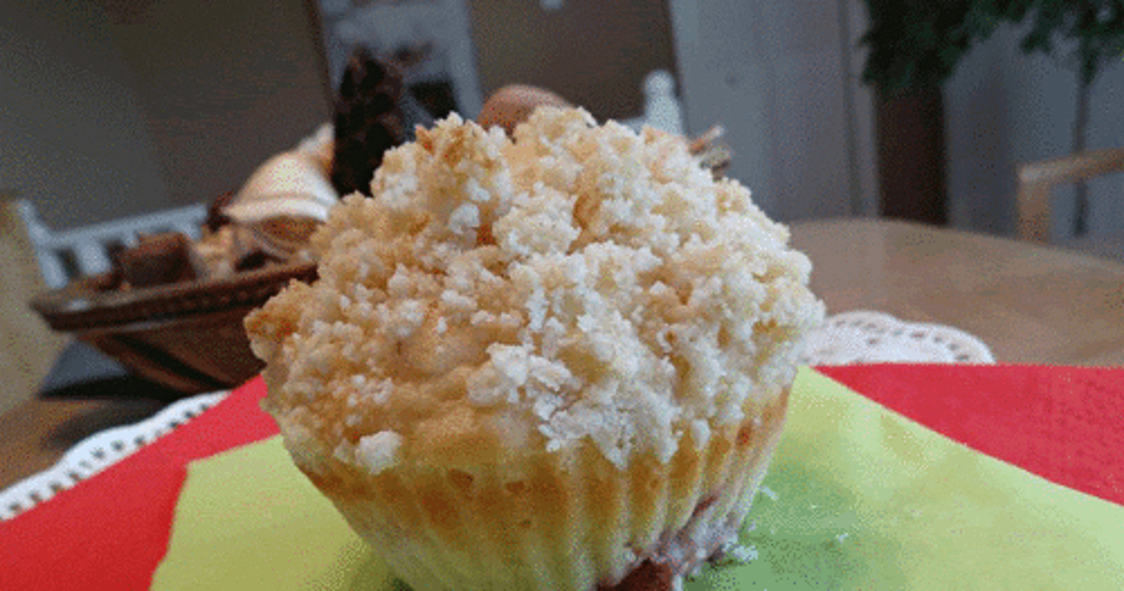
The seashell decoration at (x=284, y=201) is how far from the camera?
55.2cm.
Is the decorative pine cone nearer to the camera than the wicker basket, or the other way round?
The wicker basket.
I'd like the distance from the camera to the point at (x=610, y=169).
28.4cm.
What's the camera depth reading for the point at (x=477, y=464)?
26.1cm.
Roughly how far is the decorative pine cone at (x=369, y=120) from the point at (x=488, y=257) in the actual scene?
31.1cm.
what is distance of the point at (x=765, y=315) to the camera
27.4cm.
Need depth of the point at (x=488, y=257) from the camera.
27.6cm.
